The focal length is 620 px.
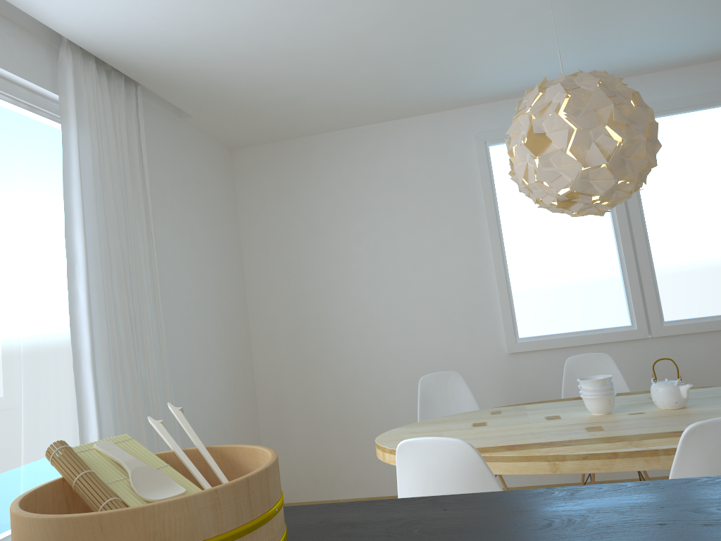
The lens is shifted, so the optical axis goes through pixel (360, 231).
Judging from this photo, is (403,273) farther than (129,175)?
Yes

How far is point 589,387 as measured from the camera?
8.92 feet

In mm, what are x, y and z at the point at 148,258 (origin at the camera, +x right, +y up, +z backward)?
(-1137, -149, -3350)

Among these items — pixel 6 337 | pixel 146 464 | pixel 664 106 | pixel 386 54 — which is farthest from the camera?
pixel 664 106

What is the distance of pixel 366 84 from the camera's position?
391cm

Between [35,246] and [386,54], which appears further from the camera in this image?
[386,54]

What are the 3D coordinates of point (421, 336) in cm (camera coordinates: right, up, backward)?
(44, -76, -450)

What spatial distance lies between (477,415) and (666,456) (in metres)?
1.11

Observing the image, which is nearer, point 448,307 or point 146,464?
point 146,464

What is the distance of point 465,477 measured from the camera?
182 centimetres

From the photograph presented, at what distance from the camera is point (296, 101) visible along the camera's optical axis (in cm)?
405

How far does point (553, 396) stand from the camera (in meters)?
4.28

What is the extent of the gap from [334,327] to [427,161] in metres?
1.41

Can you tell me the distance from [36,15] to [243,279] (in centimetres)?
255

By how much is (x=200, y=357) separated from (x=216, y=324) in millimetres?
341

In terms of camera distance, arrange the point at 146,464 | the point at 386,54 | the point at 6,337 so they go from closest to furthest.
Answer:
the point at 146,464 < the point at 6,337 < the point at 386,54

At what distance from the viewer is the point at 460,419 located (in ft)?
9.95

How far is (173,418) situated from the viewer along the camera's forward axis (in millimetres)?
3319

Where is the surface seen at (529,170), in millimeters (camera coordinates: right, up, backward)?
(715, 255, -2631)

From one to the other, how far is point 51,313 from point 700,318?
3.87 metres

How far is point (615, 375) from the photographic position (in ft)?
11.7

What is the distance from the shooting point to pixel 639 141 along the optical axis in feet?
8.05

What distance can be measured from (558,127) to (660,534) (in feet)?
6.27
